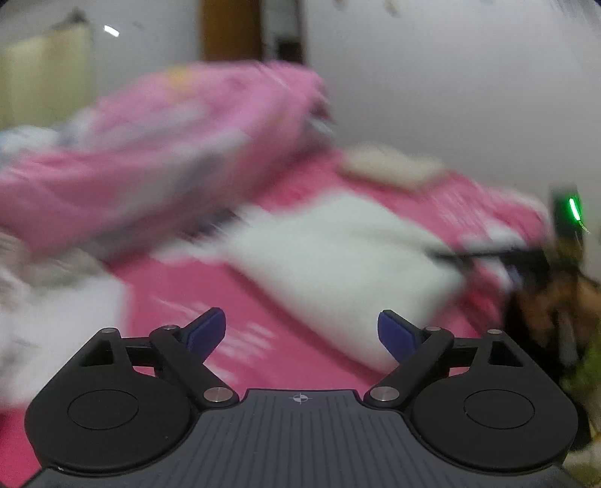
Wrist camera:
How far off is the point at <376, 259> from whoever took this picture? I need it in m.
~0.287m.

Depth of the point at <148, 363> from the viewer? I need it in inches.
~3.2in.

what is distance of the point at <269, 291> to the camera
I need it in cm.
~31.0cm.

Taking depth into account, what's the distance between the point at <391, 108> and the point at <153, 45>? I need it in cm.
~204.5cm.

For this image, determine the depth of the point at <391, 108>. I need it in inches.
~60.1in.

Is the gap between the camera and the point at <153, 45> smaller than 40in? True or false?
False.

